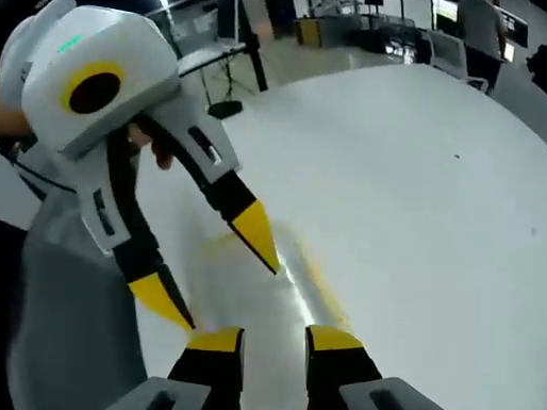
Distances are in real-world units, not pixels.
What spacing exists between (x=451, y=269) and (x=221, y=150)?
27.7 centimetres

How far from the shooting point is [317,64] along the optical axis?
10.169 ft

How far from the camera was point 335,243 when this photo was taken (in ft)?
0.85

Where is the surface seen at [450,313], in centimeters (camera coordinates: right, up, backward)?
(19.7, -11.5, -17.0)

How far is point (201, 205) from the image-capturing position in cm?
34.5

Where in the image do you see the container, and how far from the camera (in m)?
(264, 310), 0.223 m

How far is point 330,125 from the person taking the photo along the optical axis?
42.8cm

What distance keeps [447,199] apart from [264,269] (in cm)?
28.5

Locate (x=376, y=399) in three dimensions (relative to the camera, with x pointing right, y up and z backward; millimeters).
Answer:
(33, -61, -46)

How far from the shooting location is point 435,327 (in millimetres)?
167

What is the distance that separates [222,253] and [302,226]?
4.26 inches

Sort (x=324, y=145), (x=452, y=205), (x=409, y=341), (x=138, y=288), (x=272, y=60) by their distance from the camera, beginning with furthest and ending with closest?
(x=272, y=60)
(x=324, y=145)
(x=452, y=205)
(x=409, y=341)
(x=138, y=288)

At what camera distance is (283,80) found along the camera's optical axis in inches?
107.89

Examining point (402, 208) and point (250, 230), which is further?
point (402, 208)

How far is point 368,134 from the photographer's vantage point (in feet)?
1.28

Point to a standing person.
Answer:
[481, 22]

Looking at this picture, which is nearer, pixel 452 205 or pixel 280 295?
pixel 280 295

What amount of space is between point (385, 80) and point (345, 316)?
0.69m

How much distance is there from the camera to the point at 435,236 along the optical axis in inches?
9.23
